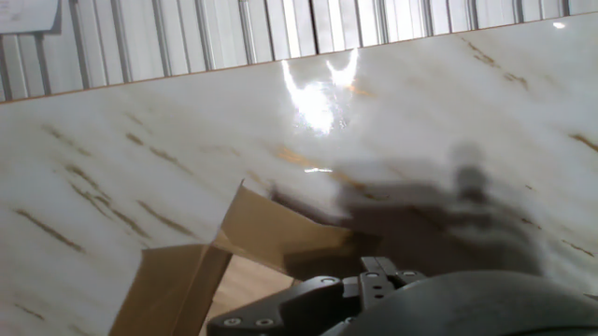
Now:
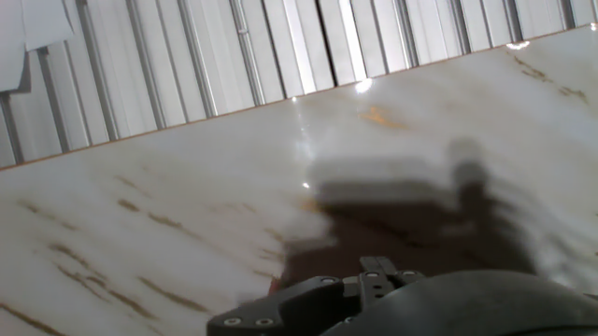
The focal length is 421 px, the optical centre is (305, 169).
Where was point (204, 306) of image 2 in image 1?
[190, 231]
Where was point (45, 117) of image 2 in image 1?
[71, 57]
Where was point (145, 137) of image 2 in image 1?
[153, 82]
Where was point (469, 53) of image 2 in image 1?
[432, 36]
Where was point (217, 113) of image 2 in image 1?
[215, 67]
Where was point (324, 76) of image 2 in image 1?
[308, 43]
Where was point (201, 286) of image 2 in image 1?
[189, 212]
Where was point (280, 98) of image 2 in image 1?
[270, 59]
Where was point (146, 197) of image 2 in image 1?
[149, 133]
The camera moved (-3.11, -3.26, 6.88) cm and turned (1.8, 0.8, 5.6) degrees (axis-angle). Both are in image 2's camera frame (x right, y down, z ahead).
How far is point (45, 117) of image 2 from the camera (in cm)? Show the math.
Same point in image 1: (71, 57)
Lens distortion: small
Corrected for the turn = (71, 57) rotated by (-1.8, -0.8, -5.6) degrees = (56, 94)
Shift in y = 94 - 117 = -23 px
Pixels from centre = 94 - 169 = -75 px
Depth = (focal length × move down - pixels from centre × move ahead) / shift = (421 × (-3.26) - (-75) × 6.88) / (-23) = (-1372.46 - (-516)) / (-23) = -856.46 / (-23) = 37.2 cm
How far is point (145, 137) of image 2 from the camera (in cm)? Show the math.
Same point in image 1: (153, 82)
Lens distortion: small
Corrected for the turn = (153, 82) rotated by (-1.8, -0.8, -5.6) degrees = (140, 111)
Shift in y = 111 - 137 = -26 px
Pixels from centre = 111 - 169 = -58 px
Depth = (focal length × move down - pixels from centre × move ahead) / shift = (421 × (-3.26) - (-58) × 6.88) / (-26) = (-1372.46 - (-399.04)) / (-26) = -973.42 / (-26) = 37.4 cm
